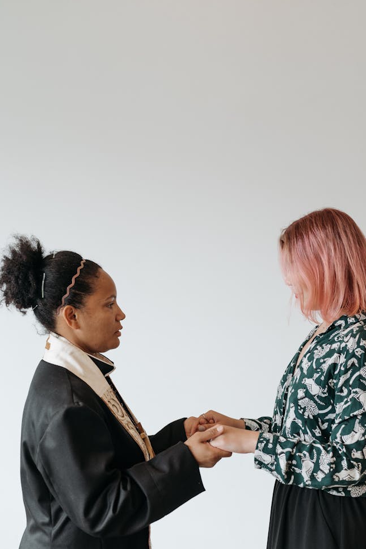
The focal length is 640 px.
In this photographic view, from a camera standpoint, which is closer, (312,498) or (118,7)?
(312,498)

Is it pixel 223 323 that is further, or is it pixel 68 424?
pixel 223 323

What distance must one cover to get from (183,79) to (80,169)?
0.66 metres

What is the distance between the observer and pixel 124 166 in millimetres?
3129

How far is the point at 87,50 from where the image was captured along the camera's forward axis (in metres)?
3.16

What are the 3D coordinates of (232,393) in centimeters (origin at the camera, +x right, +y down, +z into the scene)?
(23, 56, 305)

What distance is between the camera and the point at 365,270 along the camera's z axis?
1644 mm

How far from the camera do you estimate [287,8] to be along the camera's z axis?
3016 mm

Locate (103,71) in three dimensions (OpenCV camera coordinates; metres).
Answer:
(-0.39, -1.00, 3.15)

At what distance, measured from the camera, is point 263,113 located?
3031 mm

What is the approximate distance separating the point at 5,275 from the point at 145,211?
1508mm

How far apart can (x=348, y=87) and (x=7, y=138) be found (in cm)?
169

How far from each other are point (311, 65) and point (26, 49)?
4.64 feet

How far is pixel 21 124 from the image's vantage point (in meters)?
3.21

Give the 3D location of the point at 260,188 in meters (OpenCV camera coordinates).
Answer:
(0.37, -0.40, 3.03)

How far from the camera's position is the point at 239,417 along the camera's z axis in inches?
120

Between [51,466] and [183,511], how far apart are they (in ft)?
5.98

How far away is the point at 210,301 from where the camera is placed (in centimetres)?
306

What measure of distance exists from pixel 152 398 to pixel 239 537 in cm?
78

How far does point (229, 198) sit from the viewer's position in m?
3.05
